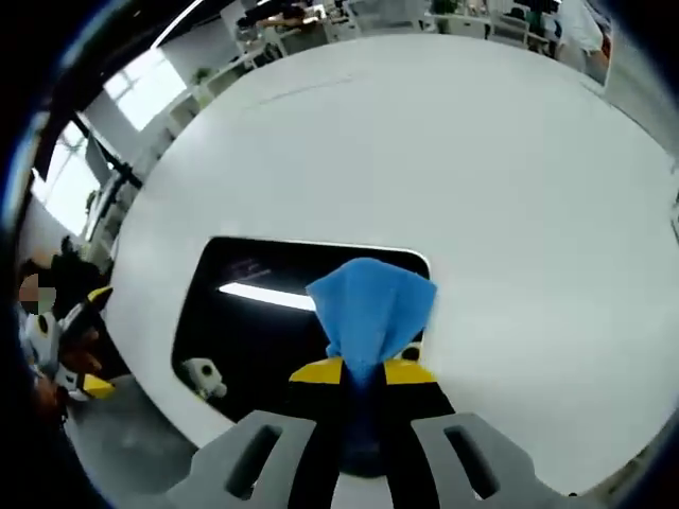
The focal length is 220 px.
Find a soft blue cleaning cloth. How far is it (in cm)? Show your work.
Pixel: (373, 304)
Opposite edges: (330, 342), (405, 269)
Size in pixels = √((405 − 330)² + (342 − 269)²) = 105 px
Actual size ≈ 5.5 cm
Depth = focal length × actual size / size in pixels = 220 × 5.5 / 105 = 11.5 cm
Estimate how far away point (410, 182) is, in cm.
18.2
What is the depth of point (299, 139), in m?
0.26
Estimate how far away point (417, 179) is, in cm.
18.2
